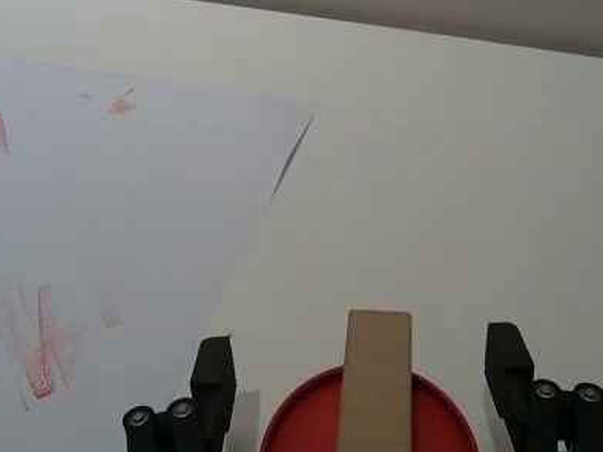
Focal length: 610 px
what depth is the paper seen at [86, 210] at
265 mm
Depth estimate for the spot at pixel [86, 236], please.
256 mm
Is the distance from the camera to the spot at pixel [14, 373] greater than the distance to the spot at pixel [485, 443]? Yes or no?
Yes
Guess how far the spot at pixel [372, 54] is from the lens.
323 mm
What depth would a depth sensor at the camera report for the spot at pixel [207, 229]?
253 mm
If I'm looking through this camera, how far away is the spot at pixel [123, 287]?
239 mm
Check: the spot at pixel [390, 232] nearer than 300 mm to camera? Yes or no?
Yes
